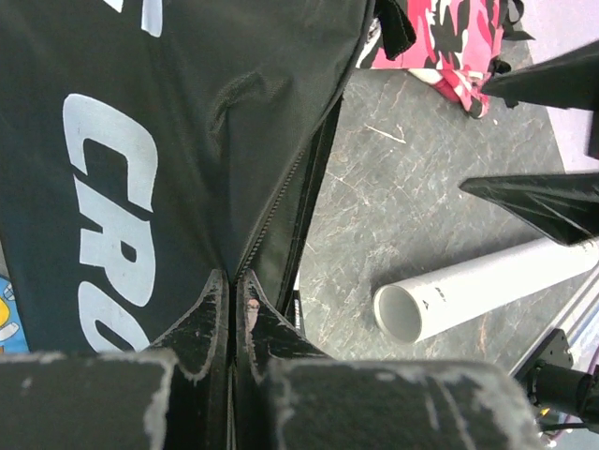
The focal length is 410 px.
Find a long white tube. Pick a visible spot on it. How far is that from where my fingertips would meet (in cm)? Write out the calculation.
Where the fingertips would meet: pixel (234, 277), depth ~ 14.9 cm
Long white tube: pixel (435, 300), depth ~ 42.1 cm
Ahead = object depth - fingertip depth = 42.1 - 14.9 = 27.2 cm
Right of the fingertips ~ 20.7 cm
Down from the fingertips ~ 5.9 cm
Total distance = sqrt(ahead**2 + right**2 + down**2) = sqrt(27.2**2 + 20.7**2 + 5.9**2) = 34.7 cm
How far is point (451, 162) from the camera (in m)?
0.541
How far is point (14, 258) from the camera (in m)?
0.257
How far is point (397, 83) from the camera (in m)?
0.499
